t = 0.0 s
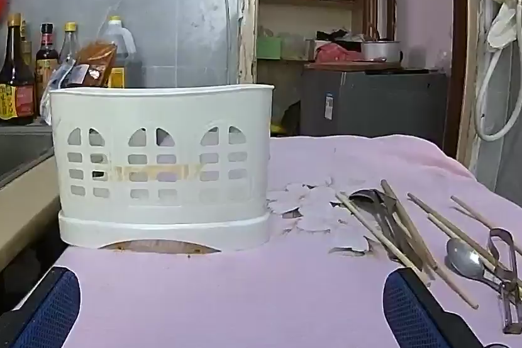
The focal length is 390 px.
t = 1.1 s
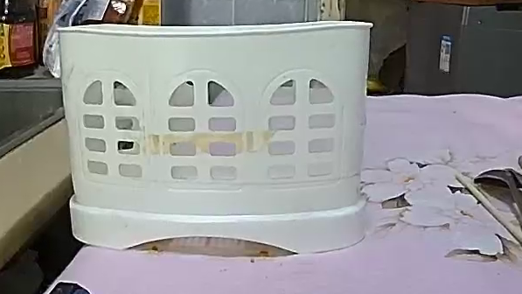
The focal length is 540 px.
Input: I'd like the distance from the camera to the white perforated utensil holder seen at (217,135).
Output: 11.3 inches
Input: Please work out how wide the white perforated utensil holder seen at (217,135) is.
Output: 4.6 inches
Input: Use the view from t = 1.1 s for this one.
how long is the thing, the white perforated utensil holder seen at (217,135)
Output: 6.9 inches
